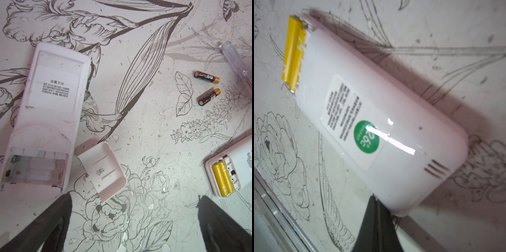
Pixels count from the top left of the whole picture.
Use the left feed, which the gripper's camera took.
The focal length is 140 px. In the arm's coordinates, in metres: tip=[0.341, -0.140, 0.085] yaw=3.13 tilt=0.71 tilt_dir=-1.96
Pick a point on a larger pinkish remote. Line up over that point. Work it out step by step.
Larger pinkish remote: pixel (49, 109)
Spot straight below the gripper: (112, 182)
Gap right in the image ≈ -0.068 m
Gap up in the image ≈ 0.071 m
Image right, in the arm's axes = (cos(yaw), sin(yaw)) = (cos(3.13), sin(3.13)) = (-1.000, 0.012)
Image up, in the arm's axes = (-sin(yaw), cos(yaw)) = (-0.012, -1.000)
Move = gap right × image right + gap up × image up = -0.068 × (-1.000, 0.012) + 0.071 × (-0.012, -1.000) = (0.067, -0.072) m
Goal = tip + move = (0.341, -0.140) + (0.067, -0.072) = (0.408, -0.212) m
Length of the move = √(0.067² + (-0.072)²) = 0.098 m
Lined up before the move (within 0.02 m)? 0.098 ≥ 0.02, so no
